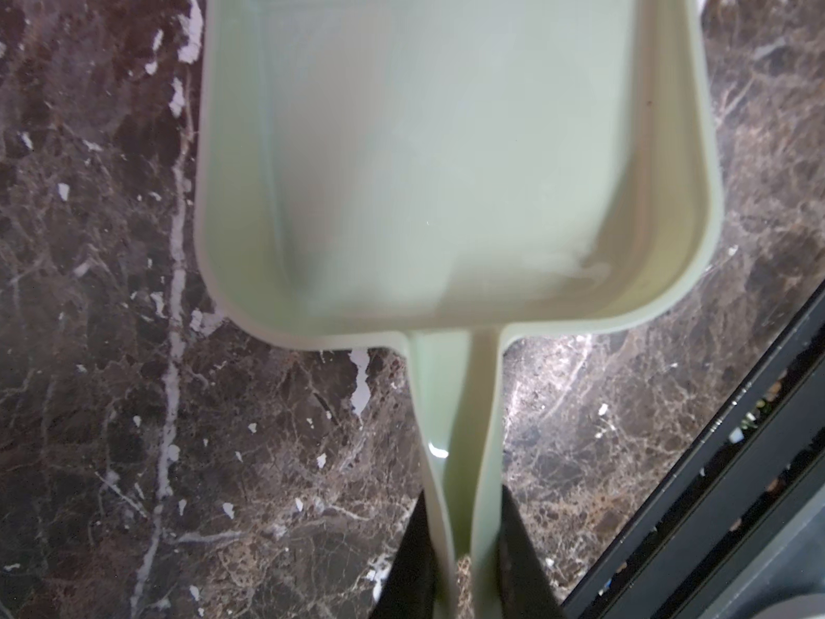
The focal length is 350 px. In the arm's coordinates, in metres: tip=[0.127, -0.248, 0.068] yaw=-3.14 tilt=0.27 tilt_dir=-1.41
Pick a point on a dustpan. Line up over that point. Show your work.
Dustpan: pixel (459, 186)
Where the gripper would land: (467, 399)
Offset right in the picture ~ -0.002 m
Offset up in the picture ~ 0.080 m
Picture right, in the arm's axes = (cos(yaw), sin(yaw)) = (cos(-3.14), sin(-3.14)) = (-1.000, -0.002)
Picture up, in the arm's axes = (-sin(yaw), cos(yaw)) = (0.002, -1.000)
Move = offset right * picture right + offset up * picture up = -0.002 * (-1.000, -0.002) + 0.080 * (0.002, -1.000) = (0.002, -0.080) m
Target = tip + move = (0.127, -0.248) + (0.002, -0.080) = (0.129, -0.328) m
Distance to move = sqrt(0.002**2 + (-0.080)**2) = 0.080 m
Lined up to begin with (within 0.02 m)? 0.080 >= 0.02, so no
